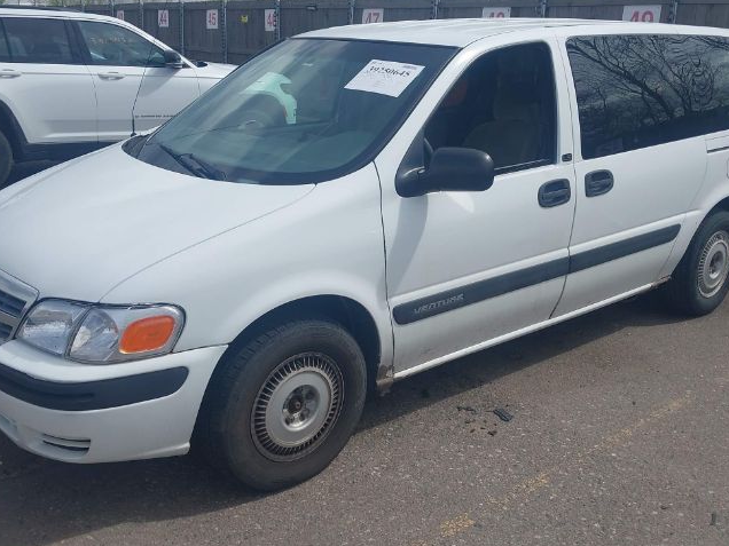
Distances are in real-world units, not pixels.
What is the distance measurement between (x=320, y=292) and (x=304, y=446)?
0.66 metres

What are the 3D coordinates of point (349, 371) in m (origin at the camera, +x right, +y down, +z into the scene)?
(-0.06, 0.41, 3.48)

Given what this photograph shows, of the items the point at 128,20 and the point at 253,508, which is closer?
the point at 253,508

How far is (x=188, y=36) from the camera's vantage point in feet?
63.1

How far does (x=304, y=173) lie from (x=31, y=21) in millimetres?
6537

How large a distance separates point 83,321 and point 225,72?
7.20 metres

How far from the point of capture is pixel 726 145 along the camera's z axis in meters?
5.18

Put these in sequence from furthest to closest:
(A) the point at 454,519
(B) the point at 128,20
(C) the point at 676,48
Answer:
(B) the point at 128,20, (C) the point at 676,48, (A) the point at 454,519

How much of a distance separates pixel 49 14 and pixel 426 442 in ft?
23.3

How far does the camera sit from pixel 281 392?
3274mm

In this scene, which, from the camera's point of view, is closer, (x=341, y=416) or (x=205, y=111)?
(x=341, y=416)

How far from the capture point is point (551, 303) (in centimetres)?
433

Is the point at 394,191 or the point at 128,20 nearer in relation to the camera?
the point at 394,191

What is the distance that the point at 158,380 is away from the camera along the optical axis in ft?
9.67

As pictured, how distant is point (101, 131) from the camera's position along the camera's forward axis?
911 cm

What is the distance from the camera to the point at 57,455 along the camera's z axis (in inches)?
119

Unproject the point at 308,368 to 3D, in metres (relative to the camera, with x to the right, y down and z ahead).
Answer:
(-0.22, 0.38, 3.34)

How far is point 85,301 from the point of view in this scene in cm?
291

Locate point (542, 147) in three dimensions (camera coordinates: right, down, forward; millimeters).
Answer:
(883, -625, 4139)

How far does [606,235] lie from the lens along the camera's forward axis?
4463 millimetres

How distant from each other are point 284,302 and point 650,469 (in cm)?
178

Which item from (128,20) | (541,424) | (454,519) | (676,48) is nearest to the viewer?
(454,519)

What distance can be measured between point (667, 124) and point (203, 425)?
319 cm
